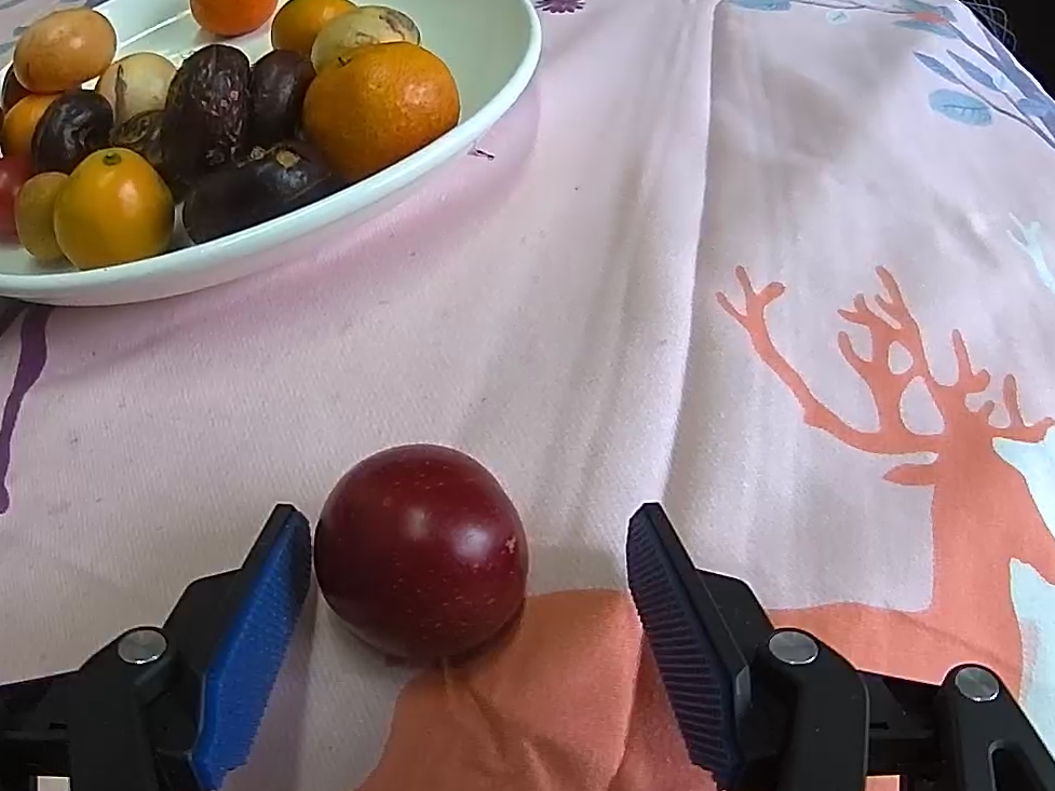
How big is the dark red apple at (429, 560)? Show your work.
Real span ≈ 3.8 cm
Edge pixels: (348, 473), (497, 632)
Apparent span = √((497 − 348)² + (632 − 473)²) = 218 px
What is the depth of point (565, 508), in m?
0.136
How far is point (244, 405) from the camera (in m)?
0.161
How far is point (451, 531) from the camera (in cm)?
10.5
